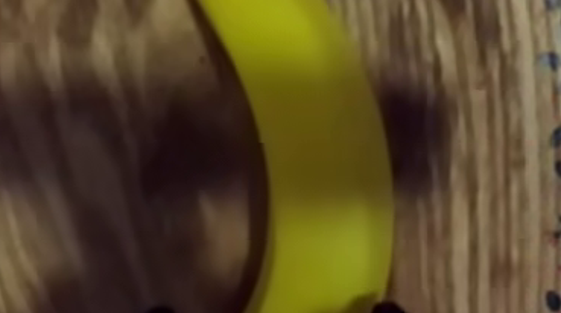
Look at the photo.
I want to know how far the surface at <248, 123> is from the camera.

18 cm

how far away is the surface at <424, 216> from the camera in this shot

18 cm

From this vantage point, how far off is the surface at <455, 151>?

18 cm

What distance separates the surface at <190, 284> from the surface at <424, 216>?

8 cm

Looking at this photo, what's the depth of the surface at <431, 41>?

17 cm

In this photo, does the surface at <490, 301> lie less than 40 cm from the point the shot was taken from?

yep

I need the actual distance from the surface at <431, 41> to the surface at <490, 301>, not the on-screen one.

9 cm

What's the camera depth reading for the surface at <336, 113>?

13 cm

